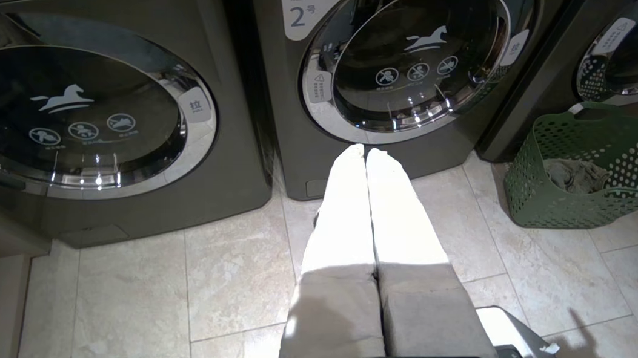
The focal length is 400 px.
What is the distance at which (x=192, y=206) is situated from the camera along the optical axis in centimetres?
121.3

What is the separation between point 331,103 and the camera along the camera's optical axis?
93.0 cm

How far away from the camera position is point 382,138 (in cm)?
109.0

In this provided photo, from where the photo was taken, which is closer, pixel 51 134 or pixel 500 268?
pixel 51 134

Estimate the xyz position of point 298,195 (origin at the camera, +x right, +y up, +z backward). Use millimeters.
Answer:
(-69, -53, -1337)

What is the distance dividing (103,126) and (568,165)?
138.7cm

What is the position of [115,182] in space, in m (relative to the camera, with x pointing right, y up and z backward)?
(-0.504, -0.010, -0.996)

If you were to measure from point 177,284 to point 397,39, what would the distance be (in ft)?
3.155

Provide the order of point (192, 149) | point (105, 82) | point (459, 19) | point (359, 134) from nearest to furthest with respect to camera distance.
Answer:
point (105, 82) → point (459, 19) → point (192, 149) → point (359, 134)

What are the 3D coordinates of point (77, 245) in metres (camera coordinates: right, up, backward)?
(-0.771, -0.212, -1.277)

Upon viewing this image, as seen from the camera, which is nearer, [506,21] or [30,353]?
[506,21]

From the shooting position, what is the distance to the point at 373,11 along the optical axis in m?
0.742

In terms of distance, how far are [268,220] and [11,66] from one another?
2.685 ft

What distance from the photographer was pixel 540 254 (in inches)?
50.33

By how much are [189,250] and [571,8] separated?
1.238m

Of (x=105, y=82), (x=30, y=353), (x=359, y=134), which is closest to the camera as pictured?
(x=105, y=82)

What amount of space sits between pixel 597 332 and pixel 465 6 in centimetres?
104.3

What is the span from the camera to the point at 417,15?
0.785 metres

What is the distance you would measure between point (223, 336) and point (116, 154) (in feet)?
1.976

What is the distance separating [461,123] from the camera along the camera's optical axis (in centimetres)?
116.0

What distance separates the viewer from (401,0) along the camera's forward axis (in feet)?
2.424

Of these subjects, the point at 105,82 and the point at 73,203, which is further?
the point at 73,203

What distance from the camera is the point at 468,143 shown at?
4.248 ft
